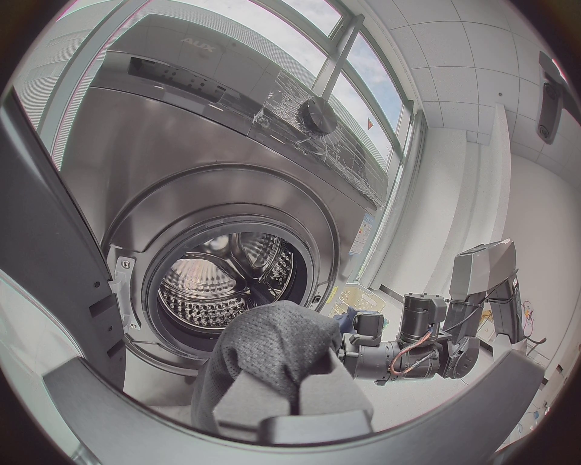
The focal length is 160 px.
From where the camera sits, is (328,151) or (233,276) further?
(233,276)

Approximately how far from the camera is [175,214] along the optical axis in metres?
0.166

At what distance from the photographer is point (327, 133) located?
0.215m

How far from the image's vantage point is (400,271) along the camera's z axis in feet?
6.344

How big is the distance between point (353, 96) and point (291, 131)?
1570mm

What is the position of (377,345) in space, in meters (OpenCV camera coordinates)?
(0.112, 0.146, 0.159)

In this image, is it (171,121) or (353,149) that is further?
(353,149)

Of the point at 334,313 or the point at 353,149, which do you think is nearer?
the point at 353,149

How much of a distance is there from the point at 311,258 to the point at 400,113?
2680 millimetres

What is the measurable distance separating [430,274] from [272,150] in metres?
2.510

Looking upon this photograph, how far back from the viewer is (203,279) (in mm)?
507

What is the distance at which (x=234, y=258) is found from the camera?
551mm

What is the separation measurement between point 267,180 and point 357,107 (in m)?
1.641

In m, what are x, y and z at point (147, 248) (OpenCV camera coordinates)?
(-0.181, 0.020, 0.156)

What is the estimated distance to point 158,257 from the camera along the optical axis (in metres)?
0.165

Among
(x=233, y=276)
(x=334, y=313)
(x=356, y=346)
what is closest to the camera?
(x=356, y=346)

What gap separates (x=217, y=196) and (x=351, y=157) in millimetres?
247

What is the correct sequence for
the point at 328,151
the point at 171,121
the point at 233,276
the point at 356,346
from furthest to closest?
1. the point at 233,276
2. the point at 328,151
3. the point at 356,346
4. the point at 171,121

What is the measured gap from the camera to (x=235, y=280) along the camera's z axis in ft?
1.942

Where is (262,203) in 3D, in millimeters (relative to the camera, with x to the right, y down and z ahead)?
(-41, -42, 227)

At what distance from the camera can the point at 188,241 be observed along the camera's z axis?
0.179 metres

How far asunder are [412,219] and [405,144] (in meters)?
1.118

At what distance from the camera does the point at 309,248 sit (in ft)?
0.989
